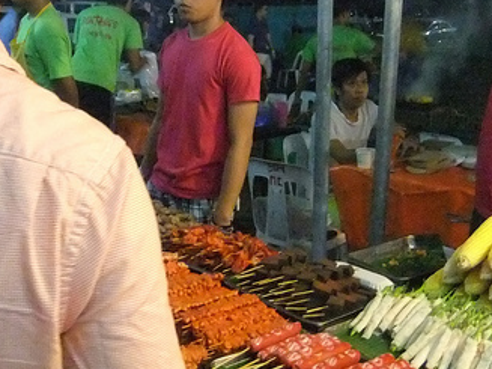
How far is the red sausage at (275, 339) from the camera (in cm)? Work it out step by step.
Edge pixels: (250, 349), (300, 324)
Physical span ≈ 22.7 cm
Span in the image = √((300 − 250)² + (349 − 324)²) = 56 px
Focal length ≈ 680 px
Distance from the camera = focal length × physical span / span in the image = 680 × 22.7 / 56 = 275.6 cm
